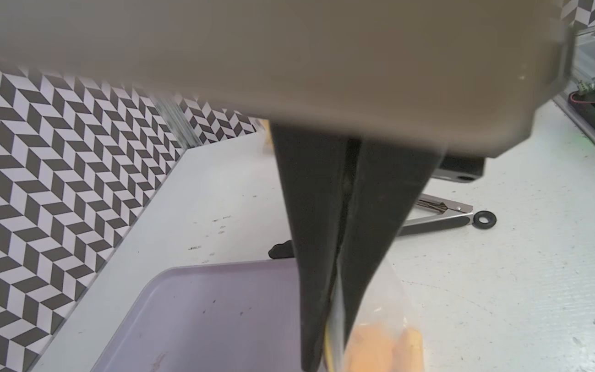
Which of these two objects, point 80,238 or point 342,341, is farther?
point 80,238

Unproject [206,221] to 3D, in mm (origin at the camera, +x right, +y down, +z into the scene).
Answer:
(-137, 54, 483)

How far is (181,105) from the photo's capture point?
755 mm

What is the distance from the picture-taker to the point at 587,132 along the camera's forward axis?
0.347 m

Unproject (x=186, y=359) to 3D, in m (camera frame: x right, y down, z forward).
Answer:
(-0.113, 0.168, 0.316)

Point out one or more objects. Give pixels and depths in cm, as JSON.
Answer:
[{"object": "tray", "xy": [193, 366], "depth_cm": 30.7}]

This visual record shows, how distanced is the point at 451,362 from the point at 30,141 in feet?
1.939

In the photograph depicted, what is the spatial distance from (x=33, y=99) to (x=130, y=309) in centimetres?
33.2

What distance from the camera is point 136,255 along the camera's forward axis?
19.21 inches

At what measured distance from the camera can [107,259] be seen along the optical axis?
54.1 cm

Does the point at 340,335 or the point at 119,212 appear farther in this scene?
the point at 119,212

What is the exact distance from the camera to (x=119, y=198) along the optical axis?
0.586 metres

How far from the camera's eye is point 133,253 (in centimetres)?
49.6

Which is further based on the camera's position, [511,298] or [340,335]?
[511,298]

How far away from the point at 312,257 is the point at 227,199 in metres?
0.433

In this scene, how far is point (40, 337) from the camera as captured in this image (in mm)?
439

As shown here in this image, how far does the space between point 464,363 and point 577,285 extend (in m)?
0.116

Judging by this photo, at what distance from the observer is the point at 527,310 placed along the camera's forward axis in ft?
0.759
